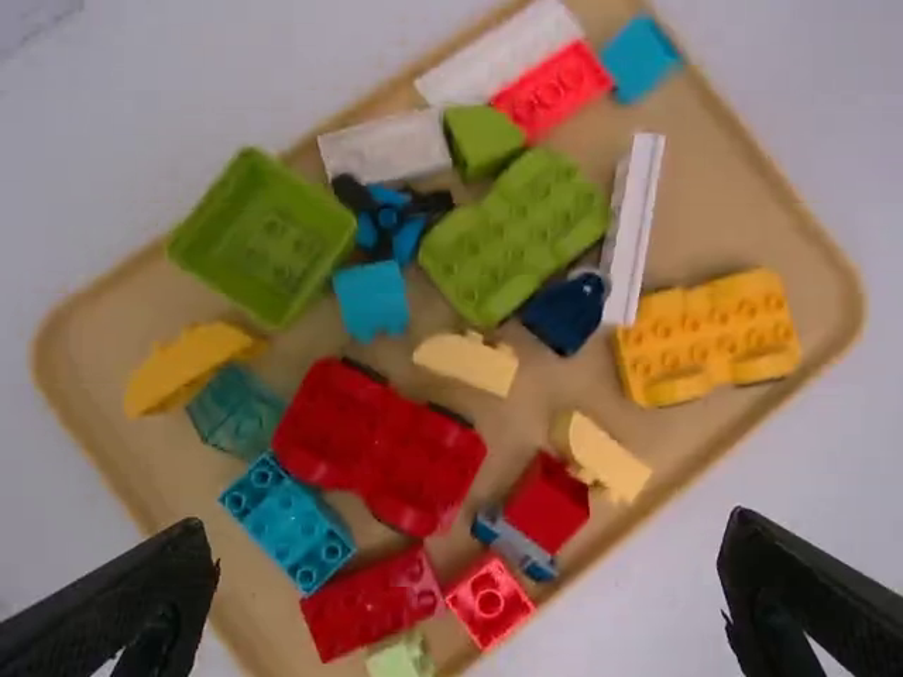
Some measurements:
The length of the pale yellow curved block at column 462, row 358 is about 46 millimeters.
